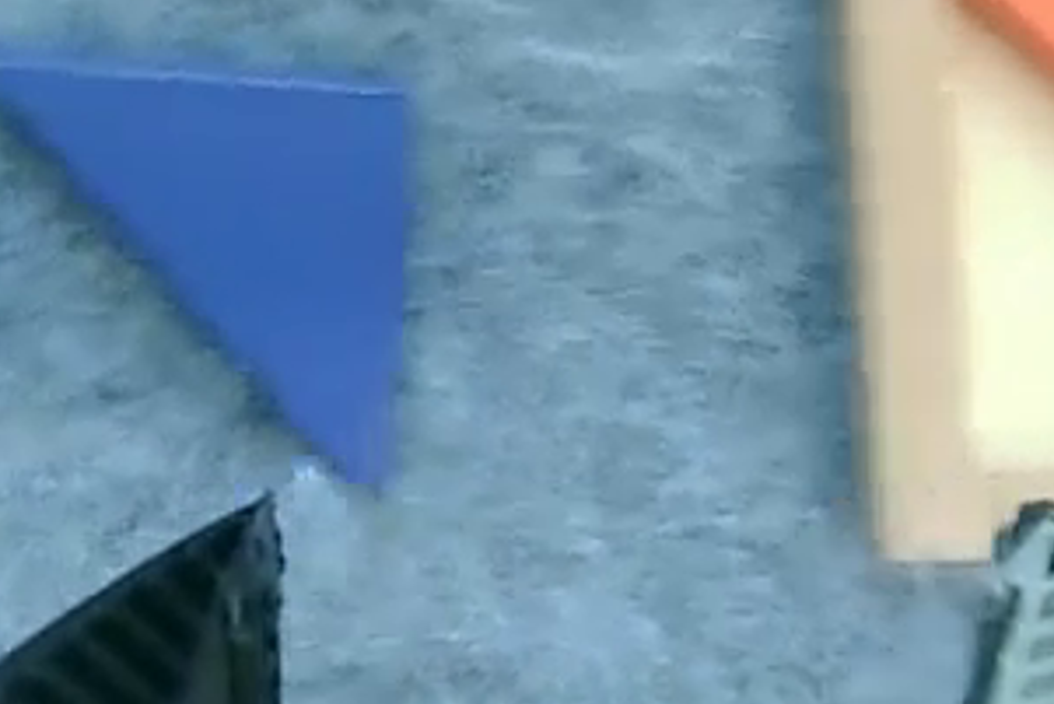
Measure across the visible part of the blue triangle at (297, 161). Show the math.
Physical span ≈ 3.1 cm
Endpoints: (168, 282), (381, 84)
Span in pixels = √((381 − 168)² + (282 − 84)²) = 291 px
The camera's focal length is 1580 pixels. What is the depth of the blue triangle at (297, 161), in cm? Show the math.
Depth = focal length × physical span / span in pixels = 1580 × 3.1 / 291 = 16.8 cm
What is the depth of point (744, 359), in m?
0.17
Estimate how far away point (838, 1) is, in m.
0.16
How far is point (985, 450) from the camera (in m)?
0.17
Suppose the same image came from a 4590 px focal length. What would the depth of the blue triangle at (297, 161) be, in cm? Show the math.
Depth = focal length × physical span / span in pixels = 4590 × 3.1 / 291 = 48.9 cm
